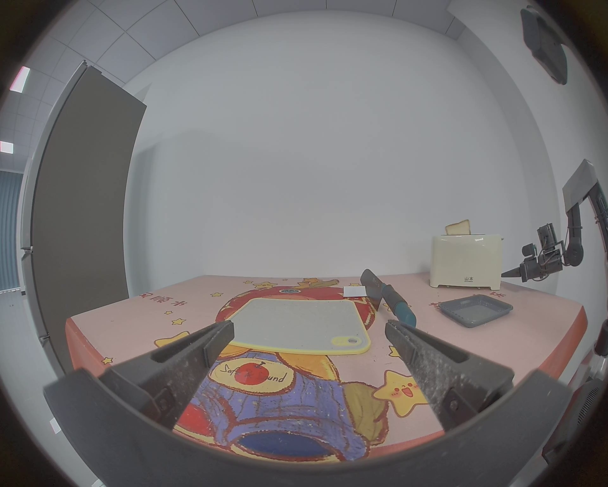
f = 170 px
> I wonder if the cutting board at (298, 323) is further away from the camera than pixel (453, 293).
no
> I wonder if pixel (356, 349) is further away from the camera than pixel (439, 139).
no
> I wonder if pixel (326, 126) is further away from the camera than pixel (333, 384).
yes
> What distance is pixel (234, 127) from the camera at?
0.663 metres
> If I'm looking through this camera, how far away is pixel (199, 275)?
0.691 metres
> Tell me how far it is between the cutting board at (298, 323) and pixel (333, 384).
0.146 metres
